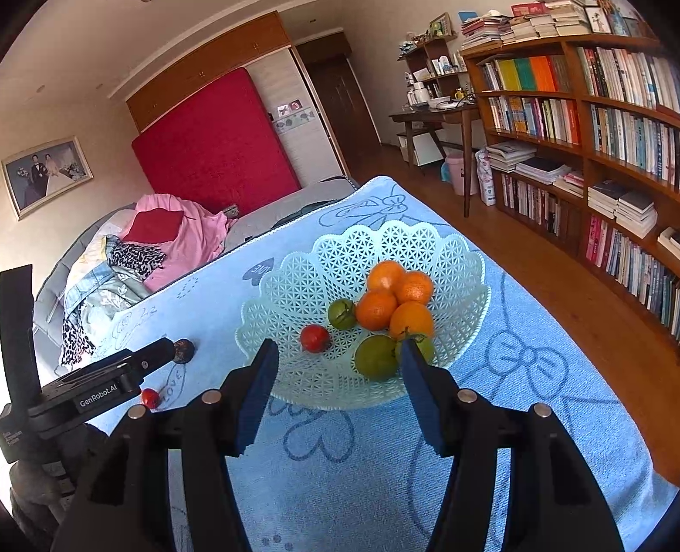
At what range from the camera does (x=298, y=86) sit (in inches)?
107.77

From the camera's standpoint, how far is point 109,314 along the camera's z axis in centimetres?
82.6

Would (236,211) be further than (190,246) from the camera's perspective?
Yes

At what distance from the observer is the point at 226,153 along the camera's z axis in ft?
8.820

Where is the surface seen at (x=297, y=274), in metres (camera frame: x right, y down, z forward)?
(-0.048, -0.002, 0.297)

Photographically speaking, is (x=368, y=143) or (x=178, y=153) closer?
(x=178, y=153)

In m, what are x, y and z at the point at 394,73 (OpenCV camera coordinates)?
(0.713, -2.643, 2.715)

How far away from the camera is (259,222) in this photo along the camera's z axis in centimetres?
193.8

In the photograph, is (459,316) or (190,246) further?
(190,246)

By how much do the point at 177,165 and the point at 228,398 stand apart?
11.696 ft

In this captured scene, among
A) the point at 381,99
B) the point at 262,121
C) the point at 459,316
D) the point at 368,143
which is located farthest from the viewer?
the point at 368,143

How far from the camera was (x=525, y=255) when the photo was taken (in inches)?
47.45

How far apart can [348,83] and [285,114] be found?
8.383ft

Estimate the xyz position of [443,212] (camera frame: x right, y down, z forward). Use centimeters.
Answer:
(77.8, -48.0, 187.9)

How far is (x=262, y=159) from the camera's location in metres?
2.791

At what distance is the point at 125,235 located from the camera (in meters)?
1.441

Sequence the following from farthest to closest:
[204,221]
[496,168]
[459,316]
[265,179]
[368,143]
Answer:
[368,143] → [265,179] → [204,221] → [496,168] → [459,316]

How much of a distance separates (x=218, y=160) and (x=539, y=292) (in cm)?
324.8

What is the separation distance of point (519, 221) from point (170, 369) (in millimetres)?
1877

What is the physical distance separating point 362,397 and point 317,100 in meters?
3.595

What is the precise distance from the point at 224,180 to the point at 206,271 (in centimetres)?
276.0

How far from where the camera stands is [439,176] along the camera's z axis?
8.120ft

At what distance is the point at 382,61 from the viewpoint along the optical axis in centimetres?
278.0
